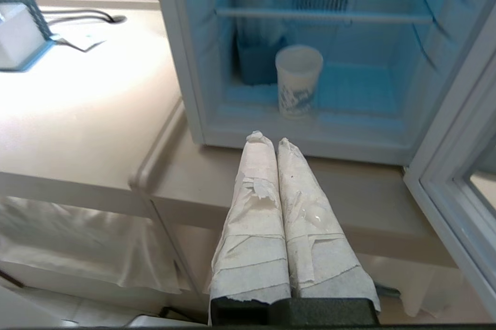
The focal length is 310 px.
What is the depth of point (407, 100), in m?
0.482
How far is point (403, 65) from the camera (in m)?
0.510
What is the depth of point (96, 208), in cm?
59.0
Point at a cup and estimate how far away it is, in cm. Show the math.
Position in the image: (298, 79)
Edges: (297, 44), (303, 115)
Size in the image = sqrt((303 - 297)**2 + (115 - 44)**2) = 71 px
True size ~ 11.0 cm
Depth = focal length * true size / size in the image = 310 * 11.0 / 71 = 48.0 cm
